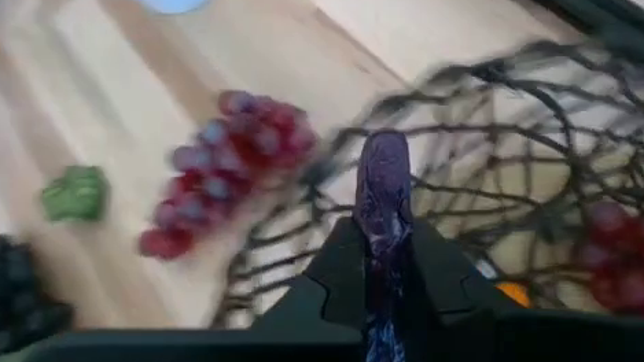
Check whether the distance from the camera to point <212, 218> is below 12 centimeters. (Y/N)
N
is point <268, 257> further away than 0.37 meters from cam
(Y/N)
N
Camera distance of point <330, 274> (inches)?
2.9 inches
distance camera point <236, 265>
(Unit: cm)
30.2 centimeters
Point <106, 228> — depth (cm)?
34.2 centimeters
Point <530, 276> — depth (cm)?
24.1 centimeters
